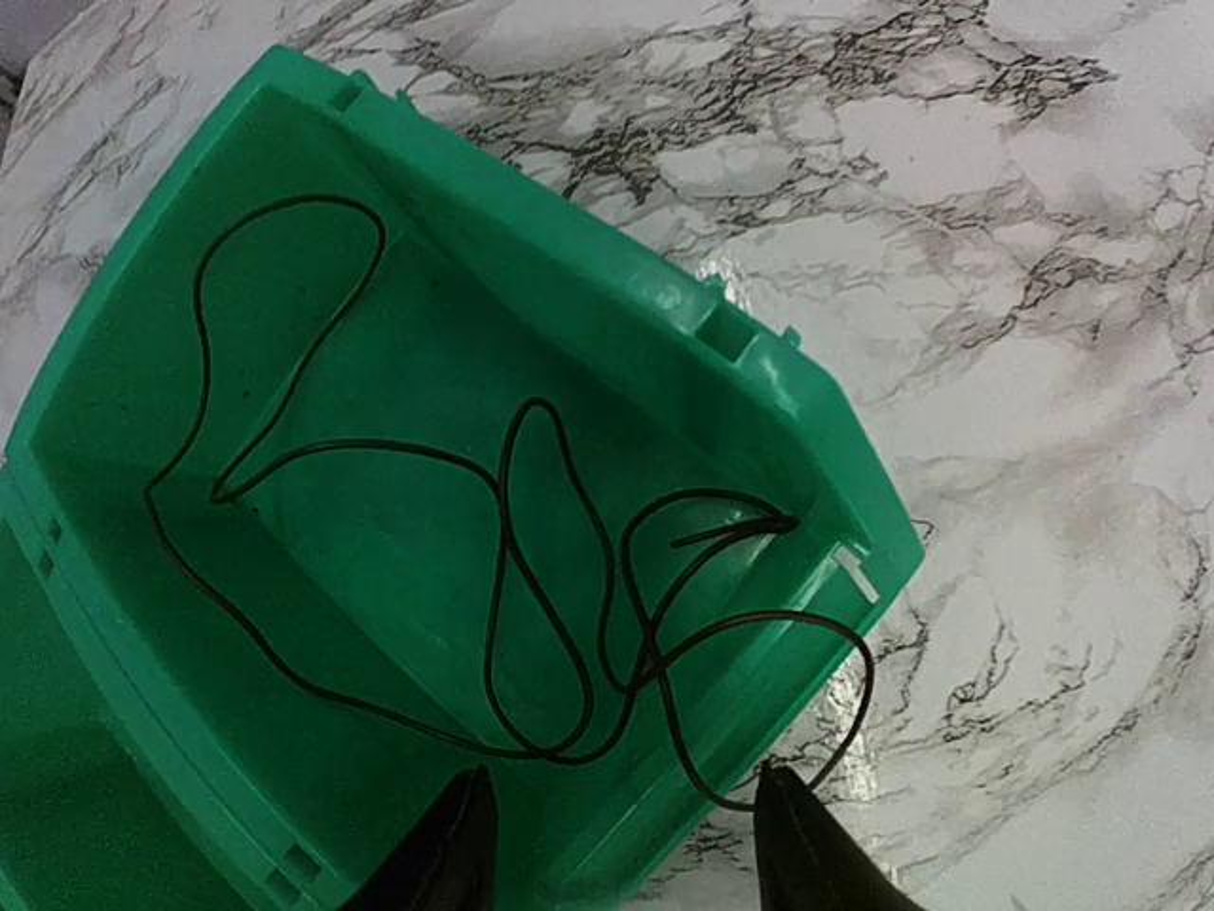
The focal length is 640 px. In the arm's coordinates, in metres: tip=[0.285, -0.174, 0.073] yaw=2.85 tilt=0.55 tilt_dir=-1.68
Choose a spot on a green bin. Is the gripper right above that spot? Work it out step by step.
Green bin: at (179, 779)
Where the gripper would land: (640, 751)
Gap right in the image ≈ -0.084 m
Gap up in the image ≈ -0.004 m
Image right, in the arm's axes = (cos(yaw), sin(yaw)) = (cos(2.85), sin(2.85)) = (-0.958, 0.287)
Image up, in the arm's axes = (-sin(yaw), cos(yaw)) = (-0.287, -0.958)
Move = gap right * image right + gap up * image up = -0.084 * (-0.958, 0.287) + (-0.004) * (-0.287, -0.958) = (0.082, -0.020) m
Goal = tip + move = (0.285, -0.174) + (0.082, -0.020) = (0.367, -0.194) m
Length of the move = sqrt(0.082^2 + (-0.020)^2) = 0.084 m
Lined up (within 0.02 m)? 0.084 >= 0.02, so no
